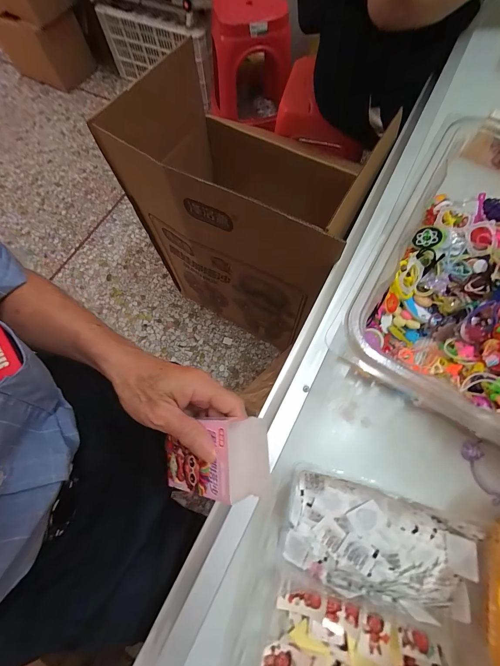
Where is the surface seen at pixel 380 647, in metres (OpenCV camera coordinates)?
(0.121, 0.292, 0.265)

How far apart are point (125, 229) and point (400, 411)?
1.325 meters

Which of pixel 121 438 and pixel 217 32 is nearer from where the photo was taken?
pixel 121 438

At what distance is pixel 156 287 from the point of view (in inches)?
46.75

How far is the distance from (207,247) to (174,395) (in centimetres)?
50.5

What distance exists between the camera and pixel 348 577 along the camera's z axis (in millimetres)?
273

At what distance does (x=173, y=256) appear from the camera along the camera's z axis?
0.872 m

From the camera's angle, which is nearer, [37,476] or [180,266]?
[37,476]

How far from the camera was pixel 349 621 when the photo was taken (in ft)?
0.893

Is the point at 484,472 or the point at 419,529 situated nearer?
the point at 419,529

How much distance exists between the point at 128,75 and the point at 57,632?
2.109 metres

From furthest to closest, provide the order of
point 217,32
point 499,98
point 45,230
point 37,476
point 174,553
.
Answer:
1. point 45,230
2. point 217,32
3. point 499,98
4. point 174,553
5. point 37,476

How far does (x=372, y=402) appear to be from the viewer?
1.174 feet

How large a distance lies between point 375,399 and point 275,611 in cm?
24.7

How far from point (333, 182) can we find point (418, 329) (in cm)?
58.2

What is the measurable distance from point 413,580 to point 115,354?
0.358m

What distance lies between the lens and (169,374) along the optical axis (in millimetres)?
273

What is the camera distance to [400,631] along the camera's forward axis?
26.8 cm

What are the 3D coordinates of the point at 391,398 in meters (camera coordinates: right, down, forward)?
(0.179, 0.083, 0.361)

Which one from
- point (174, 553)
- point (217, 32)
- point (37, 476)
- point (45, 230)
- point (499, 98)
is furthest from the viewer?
point (45, 230)

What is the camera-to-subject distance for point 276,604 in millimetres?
278

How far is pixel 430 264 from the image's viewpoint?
0.379m

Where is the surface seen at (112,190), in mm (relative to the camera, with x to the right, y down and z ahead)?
(-656, -677, 1357)
